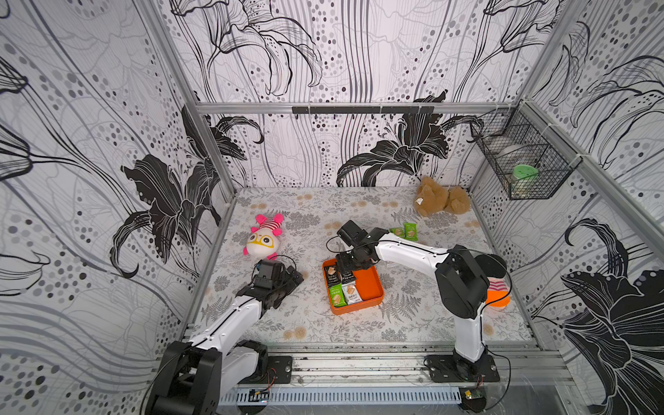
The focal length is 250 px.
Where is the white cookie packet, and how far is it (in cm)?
(352, 296), 87.0 cm
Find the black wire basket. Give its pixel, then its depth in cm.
(530, 163), 83.1 cm
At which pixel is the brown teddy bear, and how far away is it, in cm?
(432, 199), 106.9 cm
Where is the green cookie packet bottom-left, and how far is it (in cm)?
(338, 296), 86.8 cm
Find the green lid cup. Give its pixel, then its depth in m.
(523, 178), 0.730 m
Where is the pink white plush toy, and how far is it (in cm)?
(263, 241), 96.1 cm
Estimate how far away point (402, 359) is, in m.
0.774
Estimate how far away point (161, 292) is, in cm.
80.0
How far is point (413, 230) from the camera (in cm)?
106.9
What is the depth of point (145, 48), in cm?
71.7
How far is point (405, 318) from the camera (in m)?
0.853
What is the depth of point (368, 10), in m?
0.730
